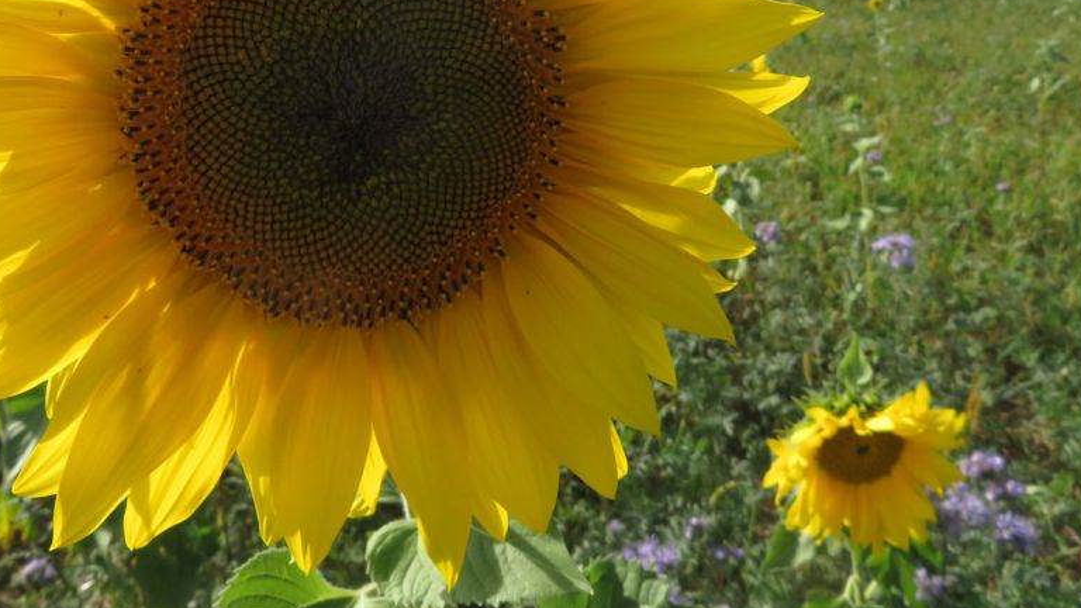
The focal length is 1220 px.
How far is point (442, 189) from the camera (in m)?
0.332
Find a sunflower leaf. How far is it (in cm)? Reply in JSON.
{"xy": [477, 574], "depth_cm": 32.6}
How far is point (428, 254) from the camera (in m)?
0.338
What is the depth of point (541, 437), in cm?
32.5
